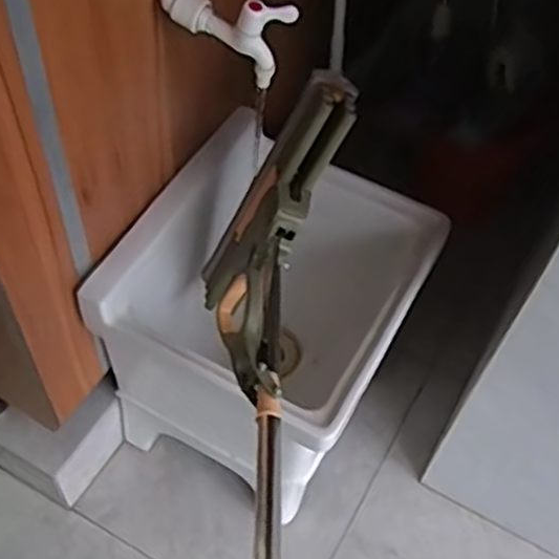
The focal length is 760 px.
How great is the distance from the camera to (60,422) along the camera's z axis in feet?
3.60

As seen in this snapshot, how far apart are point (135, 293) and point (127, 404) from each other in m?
0.38

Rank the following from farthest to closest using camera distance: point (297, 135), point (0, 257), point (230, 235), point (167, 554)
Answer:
point (167, 554) → point (230, 235) → point (297, 135) → point (0, 257)

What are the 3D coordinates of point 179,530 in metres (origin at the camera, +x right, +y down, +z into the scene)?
(-0.172, 0.433, 1.280)

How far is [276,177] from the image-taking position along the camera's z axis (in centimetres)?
95.8

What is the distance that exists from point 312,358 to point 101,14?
2.135ft

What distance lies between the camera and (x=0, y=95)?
0.70 metres

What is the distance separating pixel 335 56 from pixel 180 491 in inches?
31.69

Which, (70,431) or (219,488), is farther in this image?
(219,488)

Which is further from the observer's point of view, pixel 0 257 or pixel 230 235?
pixel 230 235

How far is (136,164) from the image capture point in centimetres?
96.7

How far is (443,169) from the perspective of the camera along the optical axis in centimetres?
153.5

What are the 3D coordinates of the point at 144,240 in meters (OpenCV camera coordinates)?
(-0.181, -0.051, 1.009)

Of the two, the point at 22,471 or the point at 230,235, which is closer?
the point at 230,235

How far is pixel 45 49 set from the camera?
743 mm

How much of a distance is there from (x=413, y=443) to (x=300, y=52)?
0.71 m

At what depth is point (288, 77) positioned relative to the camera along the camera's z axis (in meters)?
1.23

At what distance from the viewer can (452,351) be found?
1.44 meters

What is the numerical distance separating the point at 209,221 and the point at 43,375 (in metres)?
0.33

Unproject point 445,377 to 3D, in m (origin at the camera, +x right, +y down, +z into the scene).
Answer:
(0.314, 0.186, 1.438)

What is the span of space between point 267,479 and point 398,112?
1.01 meters

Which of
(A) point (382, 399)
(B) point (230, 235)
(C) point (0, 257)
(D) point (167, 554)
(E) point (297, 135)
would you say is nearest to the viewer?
(C) point (0, 257)

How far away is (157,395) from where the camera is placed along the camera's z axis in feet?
4.41
